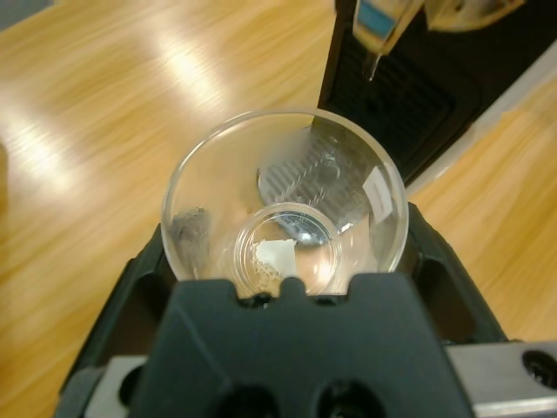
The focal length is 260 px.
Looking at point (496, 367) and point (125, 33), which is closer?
point (496, 367)

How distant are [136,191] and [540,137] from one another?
396mm

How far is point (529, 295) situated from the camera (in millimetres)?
207

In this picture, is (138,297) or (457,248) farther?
(457,248)

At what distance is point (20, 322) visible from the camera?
17.9cm

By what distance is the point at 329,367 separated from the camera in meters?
0.043

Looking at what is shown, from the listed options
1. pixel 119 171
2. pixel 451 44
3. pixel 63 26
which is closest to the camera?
pixel 451 44

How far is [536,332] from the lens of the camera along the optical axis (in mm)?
198

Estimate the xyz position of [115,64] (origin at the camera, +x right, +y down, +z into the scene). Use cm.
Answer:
(-16.9, -16.2, 25.5)

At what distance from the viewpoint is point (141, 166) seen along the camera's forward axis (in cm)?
22.3

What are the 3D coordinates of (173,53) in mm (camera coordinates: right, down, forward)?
(-114, -177, 264)

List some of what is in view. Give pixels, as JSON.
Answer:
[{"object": "clear glass tumbler", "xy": [283, 205]}]

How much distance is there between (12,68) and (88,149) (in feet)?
0.470

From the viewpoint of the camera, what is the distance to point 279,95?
25.5 centimetres

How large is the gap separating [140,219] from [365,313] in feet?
0.680

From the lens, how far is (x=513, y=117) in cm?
26.5

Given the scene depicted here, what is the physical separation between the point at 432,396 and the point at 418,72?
0.435 ft

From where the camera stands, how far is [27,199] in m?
0.208
